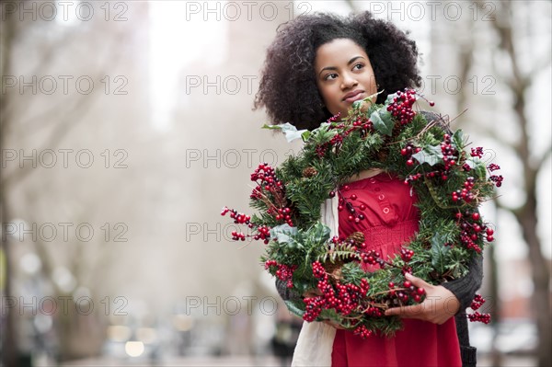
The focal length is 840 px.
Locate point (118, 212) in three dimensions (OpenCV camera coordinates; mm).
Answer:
(-5917, 1070, 31656)

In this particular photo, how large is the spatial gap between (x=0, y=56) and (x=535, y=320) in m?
11.2

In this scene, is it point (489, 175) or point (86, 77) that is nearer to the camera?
point (489, 175)

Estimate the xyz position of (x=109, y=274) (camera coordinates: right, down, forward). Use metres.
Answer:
(-7.94, 4.35, 40.34)

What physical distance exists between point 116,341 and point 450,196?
33.1m

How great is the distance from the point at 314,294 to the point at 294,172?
22.0 inches

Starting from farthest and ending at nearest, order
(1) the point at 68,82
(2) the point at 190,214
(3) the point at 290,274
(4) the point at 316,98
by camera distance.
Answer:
(2) the point at 190,214
(1) the point at 68,82
(4) the point at 316,98
(3) the point at 290,274

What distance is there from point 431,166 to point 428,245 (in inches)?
12.5

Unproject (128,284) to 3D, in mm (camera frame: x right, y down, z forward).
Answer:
(-9183, 6294, 52500)

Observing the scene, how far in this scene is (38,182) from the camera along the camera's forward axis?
89.1 ft

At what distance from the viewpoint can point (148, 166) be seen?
30000mm

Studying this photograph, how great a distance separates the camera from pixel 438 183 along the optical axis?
3398mm

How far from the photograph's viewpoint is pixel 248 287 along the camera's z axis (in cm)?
4488

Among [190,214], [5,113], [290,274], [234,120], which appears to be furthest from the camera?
[190,214]

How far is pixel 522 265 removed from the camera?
6694 centimetres

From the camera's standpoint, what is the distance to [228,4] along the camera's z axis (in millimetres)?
14719

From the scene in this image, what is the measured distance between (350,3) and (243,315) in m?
33.5

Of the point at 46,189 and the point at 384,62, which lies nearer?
the point at 384,62

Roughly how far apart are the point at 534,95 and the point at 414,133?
12.5 m

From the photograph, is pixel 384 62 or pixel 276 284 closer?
pixel 276 284

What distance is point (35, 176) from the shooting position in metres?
27.1

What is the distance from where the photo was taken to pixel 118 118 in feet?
90.1

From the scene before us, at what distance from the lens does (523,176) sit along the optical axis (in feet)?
50.1
